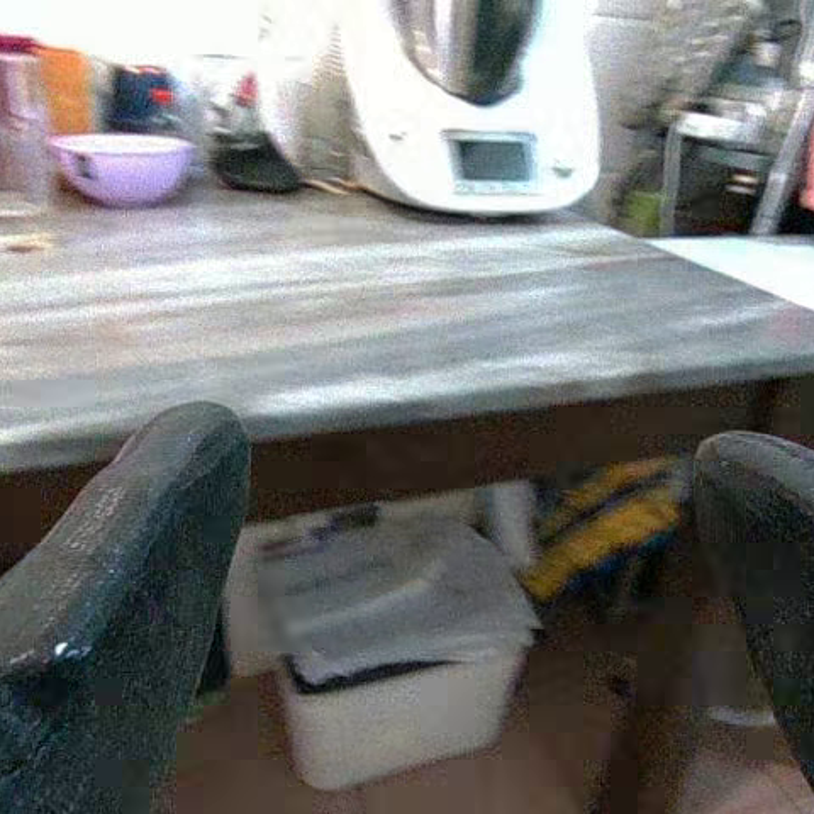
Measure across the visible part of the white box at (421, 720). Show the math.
Real size ≈ 28.4 cm
Edges: (289, 730), (503, 714)
Size in the image = sqrt((503 - 289)^2 + (730 - 714)^2) = 215 px
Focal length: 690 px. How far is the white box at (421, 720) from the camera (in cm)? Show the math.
Distance = focal length * real size / size in the image = 690 * 28.4 / 215 = 91.1 cm
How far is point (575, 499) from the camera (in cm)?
95.9
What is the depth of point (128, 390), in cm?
35.0
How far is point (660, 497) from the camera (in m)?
0.85
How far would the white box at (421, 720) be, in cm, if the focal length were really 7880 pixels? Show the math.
Distance = focal length * real size / size in the image = 7880 * 28.4 / 215 = 1040.9 cm
